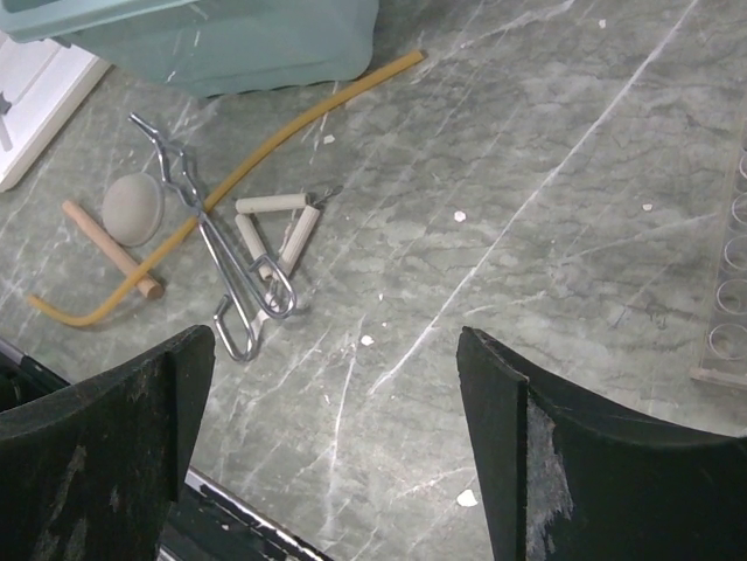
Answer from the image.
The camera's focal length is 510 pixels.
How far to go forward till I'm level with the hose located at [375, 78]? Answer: Looks like 0.238 m.
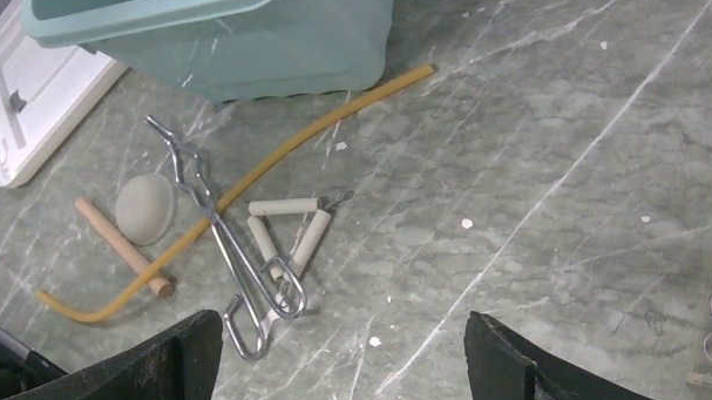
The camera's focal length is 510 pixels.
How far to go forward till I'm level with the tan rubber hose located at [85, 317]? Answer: Looks like 0.167 m.
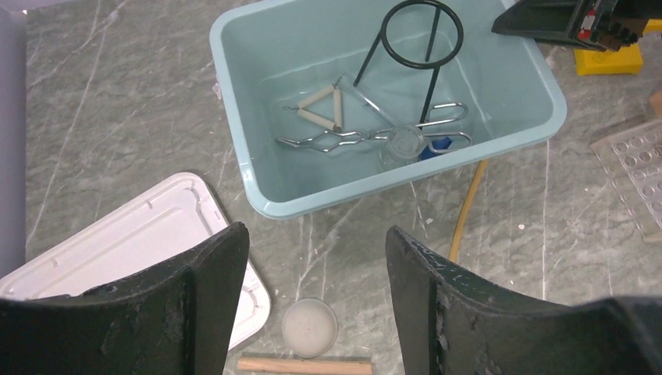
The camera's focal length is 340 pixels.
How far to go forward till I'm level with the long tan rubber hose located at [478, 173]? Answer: Looks like 0.206 m.
